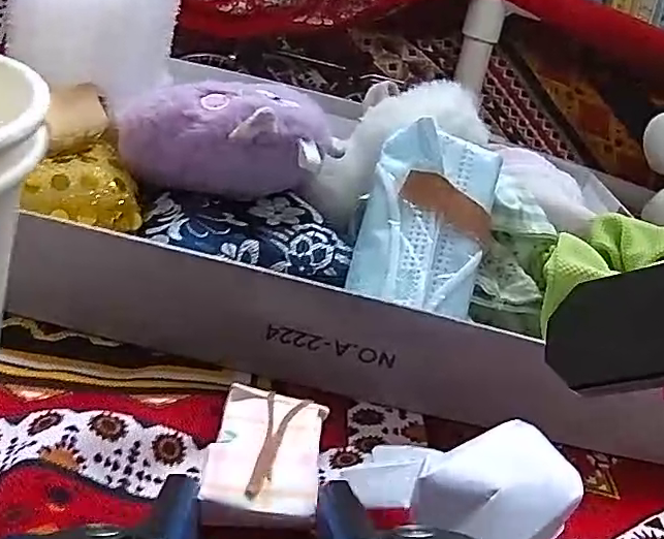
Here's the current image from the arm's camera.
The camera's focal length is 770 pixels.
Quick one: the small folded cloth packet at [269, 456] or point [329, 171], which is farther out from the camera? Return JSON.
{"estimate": "point [329, 171]"}
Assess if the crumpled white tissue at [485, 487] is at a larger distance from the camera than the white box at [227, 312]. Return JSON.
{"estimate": false}
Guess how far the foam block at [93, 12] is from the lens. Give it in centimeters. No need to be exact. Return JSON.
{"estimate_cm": 24}
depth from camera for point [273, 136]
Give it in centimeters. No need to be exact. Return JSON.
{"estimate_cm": 24}
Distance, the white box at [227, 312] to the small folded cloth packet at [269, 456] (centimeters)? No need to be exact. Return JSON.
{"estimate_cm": 5}
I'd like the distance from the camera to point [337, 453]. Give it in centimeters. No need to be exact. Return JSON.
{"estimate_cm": 20}
